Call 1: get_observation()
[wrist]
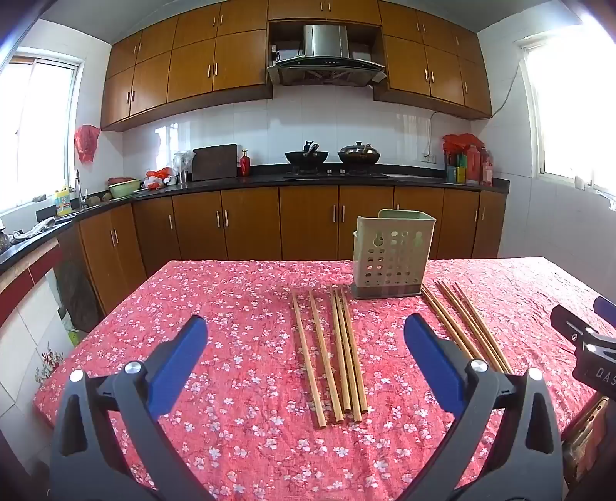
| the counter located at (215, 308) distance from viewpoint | 0.36 m |
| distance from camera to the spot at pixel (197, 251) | 1.53 m |
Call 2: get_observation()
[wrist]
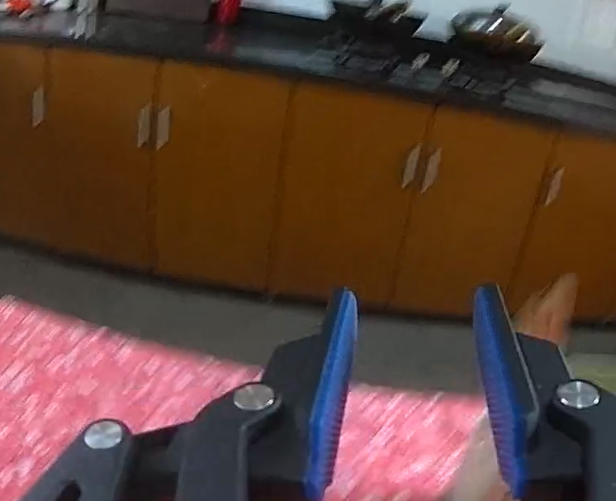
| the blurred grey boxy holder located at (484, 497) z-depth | 0.27 m |
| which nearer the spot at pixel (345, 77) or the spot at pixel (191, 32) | the spot at pixel (345, 77) |
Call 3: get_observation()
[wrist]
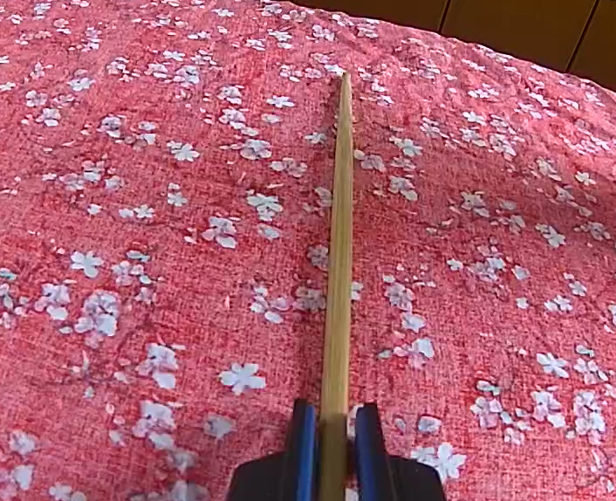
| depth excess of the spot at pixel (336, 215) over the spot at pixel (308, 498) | 0.09 m |
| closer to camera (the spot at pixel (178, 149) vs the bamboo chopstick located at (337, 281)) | the bamboo chopstick located at (337, 281) |
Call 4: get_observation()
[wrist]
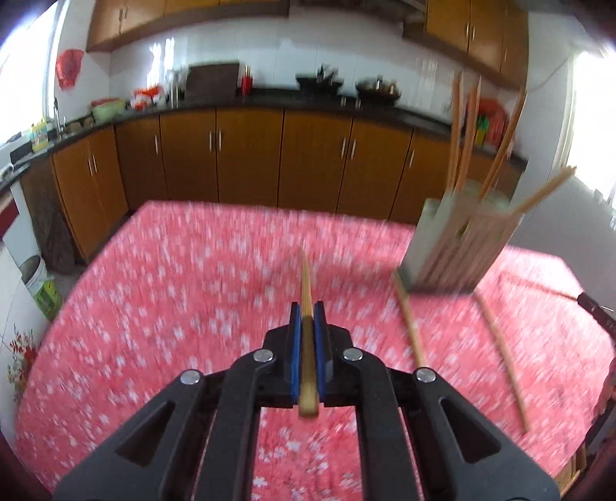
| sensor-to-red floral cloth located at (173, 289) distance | 0.24 m |
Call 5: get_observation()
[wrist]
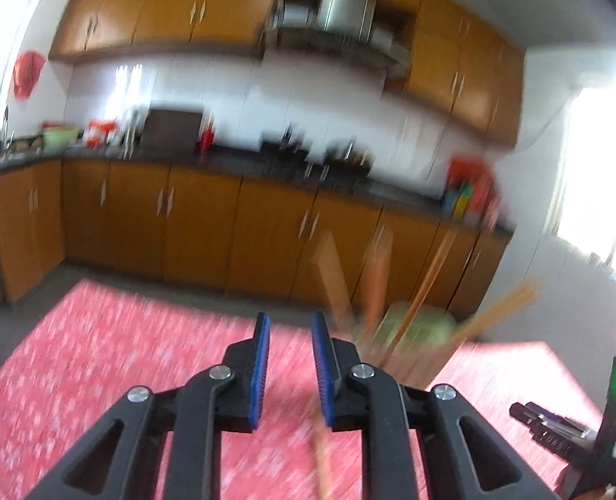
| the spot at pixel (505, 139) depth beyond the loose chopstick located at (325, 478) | 1.34 m |
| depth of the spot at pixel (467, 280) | 1.70 m |
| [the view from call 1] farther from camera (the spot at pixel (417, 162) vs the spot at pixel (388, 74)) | the spot at pixel (417, 162) |
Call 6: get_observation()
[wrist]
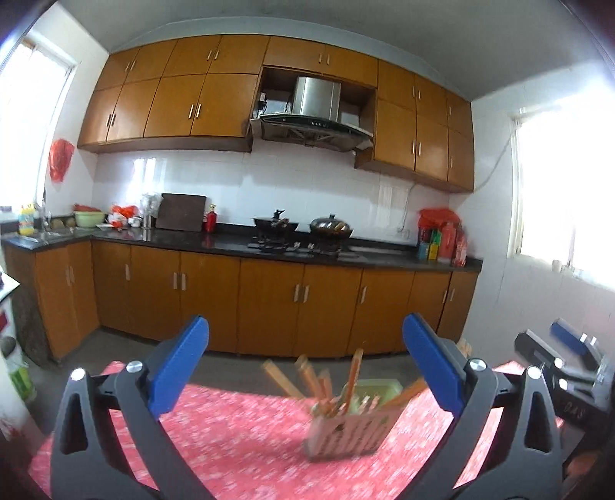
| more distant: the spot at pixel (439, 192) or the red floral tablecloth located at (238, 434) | the spot at pixel (439, 192) |
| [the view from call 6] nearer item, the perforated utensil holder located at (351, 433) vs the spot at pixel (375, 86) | the perforated utensil holder located at (351, 433) |
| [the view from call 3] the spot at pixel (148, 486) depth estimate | 0.11 m |
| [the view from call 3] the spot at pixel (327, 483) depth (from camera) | 0.11 m |
